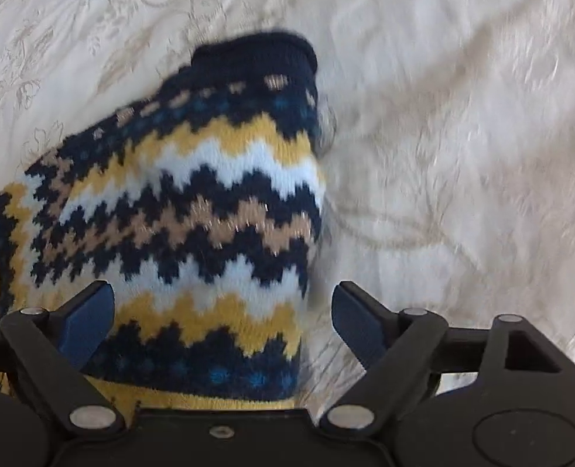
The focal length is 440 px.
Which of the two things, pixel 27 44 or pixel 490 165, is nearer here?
pixel 490 165

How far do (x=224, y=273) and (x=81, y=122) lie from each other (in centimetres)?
17.5

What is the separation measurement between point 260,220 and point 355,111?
61mm

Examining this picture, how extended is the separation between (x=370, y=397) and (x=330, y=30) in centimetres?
16.9

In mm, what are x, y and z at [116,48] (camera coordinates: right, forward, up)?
(-115, 263, 126)

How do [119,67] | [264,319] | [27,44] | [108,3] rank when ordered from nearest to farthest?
[264,319], [119,67], [108,3], [27,44]

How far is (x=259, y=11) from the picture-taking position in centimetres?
20.9

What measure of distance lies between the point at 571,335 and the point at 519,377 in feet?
0.20

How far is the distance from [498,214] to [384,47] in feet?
0.28

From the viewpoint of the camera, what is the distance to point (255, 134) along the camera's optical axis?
0.509 ft

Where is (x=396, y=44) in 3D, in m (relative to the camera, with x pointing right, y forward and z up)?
(0.048, 0.168, 0.078)

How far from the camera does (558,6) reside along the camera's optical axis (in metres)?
0.14

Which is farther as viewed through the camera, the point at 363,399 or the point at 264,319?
the point at 264,319

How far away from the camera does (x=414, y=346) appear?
0.269 feet

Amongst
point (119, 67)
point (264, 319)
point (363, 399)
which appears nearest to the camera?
point (363, 399)

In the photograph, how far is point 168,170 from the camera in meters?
0.16

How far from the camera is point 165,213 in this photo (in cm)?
16.1

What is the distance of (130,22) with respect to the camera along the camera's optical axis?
267 mm

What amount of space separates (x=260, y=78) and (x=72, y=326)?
120 mm

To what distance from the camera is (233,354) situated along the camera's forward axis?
13.8cm

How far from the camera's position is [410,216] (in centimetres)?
14.6

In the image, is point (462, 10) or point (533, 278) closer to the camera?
point (533, 278)

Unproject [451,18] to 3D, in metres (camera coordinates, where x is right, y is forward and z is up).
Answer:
(0.072, 0.159, 0.088)
